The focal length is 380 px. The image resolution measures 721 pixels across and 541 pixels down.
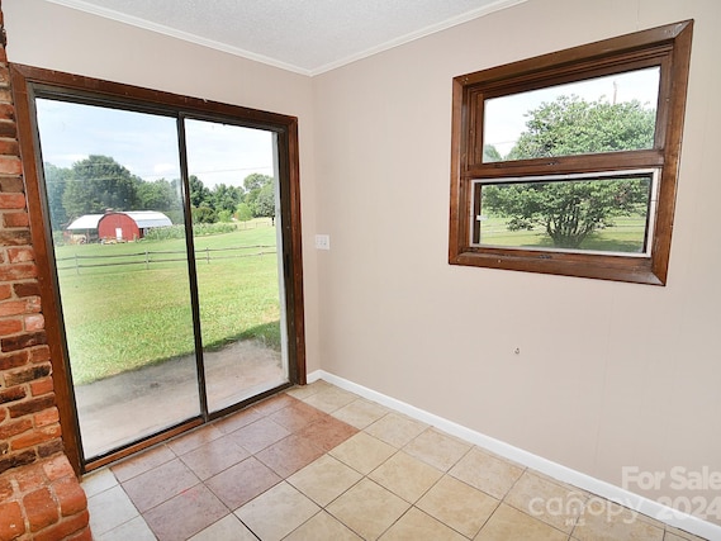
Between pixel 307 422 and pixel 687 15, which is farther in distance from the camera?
pixel 307 422

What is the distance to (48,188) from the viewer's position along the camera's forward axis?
1914 mm

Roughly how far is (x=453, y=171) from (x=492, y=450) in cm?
176

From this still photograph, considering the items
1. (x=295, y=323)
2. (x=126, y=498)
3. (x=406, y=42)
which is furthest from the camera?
(x=295, y=323)

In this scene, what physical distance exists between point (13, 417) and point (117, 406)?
1.05 metres

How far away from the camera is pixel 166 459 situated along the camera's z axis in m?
2.28

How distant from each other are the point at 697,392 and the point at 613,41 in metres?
1.64

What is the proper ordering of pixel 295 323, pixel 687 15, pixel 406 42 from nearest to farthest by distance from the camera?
pixel 687 15
pixel 406 42
pixel 295 323

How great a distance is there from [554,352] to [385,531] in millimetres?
1271

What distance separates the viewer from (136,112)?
7.17 feet

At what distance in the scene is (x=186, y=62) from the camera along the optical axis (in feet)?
7.59

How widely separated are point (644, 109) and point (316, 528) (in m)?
2.52

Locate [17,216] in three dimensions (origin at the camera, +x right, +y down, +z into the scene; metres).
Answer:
(-1.26, -0.20, 1.33)

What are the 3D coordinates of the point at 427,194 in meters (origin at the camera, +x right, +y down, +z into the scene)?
(0.44, -0.50, 2.48)

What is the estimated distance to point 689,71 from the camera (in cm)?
163

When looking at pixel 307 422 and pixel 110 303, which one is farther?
pixel 307 422

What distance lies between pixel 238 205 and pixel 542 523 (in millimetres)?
2622

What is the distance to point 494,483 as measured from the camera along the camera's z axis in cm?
211

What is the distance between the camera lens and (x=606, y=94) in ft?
6.25

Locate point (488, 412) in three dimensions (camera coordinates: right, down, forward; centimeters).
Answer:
(81, 90, 241)

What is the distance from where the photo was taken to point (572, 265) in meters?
2.00

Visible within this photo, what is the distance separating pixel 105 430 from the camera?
229 cm

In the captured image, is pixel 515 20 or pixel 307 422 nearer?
pixel 515 20
